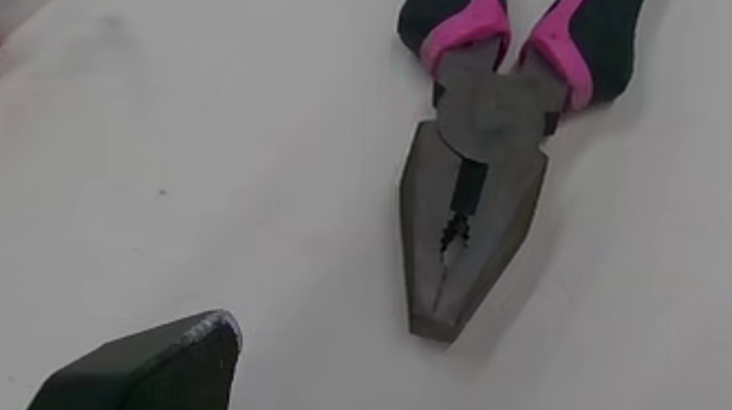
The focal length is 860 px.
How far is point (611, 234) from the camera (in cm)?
16.5
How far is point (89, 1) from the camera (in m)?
0.178
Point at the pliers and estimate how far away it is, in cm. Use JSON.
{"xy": [475, 170], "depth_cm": 15.6}
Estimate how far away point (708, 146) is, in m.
0.175
